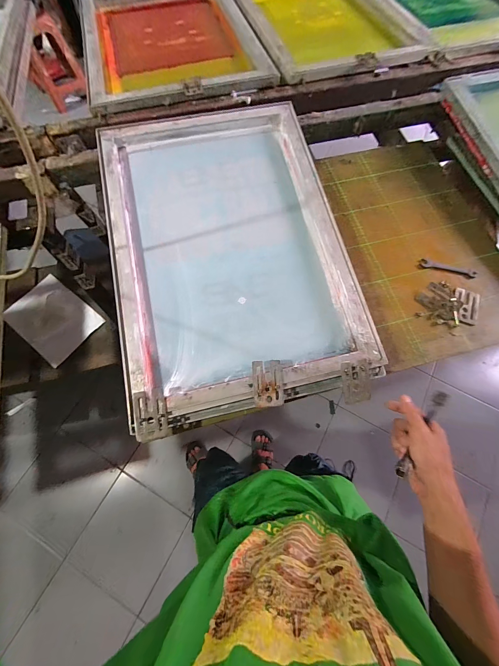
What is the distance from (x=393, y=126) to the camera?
853 mm

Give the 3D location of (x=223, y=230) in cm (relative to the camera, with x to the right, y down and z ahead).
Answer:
(-5.9, -23.0, 58.9)

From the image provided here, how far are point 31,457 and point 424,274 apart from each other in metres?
1.954

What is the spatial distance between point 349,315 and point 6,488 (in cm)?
187.0

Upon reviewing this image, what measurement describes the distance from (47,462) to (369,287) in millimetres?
1767

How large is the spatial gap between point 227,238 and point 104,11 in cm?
131.4

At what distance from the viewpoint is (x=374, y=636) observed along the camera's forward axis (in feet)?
0.663

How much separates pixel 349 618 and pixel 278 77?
1.179 metres

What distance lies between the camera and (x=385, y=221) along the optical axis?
0.689m

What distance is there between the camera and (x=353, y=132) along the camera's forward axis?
2.606ft

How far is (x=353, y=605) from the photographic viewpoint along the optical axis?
0.753ft

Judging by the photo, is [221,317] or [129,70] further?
[129,70]

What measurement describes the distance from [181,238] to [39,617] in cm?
174.5

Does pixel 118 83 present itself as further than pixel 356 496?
Yes

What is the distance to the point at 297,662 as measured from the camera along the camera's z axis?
0.193m

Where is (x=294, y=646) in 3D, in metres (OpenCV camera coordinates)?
(0.035, 0.247, 0.207)

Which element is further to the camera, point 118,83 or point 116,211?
point 118,83

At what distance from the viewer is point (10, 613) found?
123.5cm

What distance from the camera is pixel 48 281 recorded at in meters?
1.435

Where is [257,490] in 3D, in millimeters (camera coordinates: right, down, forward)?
(17, 326, 543)

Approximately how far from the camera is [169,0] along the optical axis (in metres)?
1.055

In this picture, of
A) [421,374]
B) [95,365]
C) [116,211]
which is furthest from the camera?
[421,374]

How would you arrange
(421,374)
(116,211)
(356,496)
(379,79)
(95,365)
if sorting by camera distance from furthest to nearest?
(421,374), (95,365), (379,79), (116,211), (356,496)
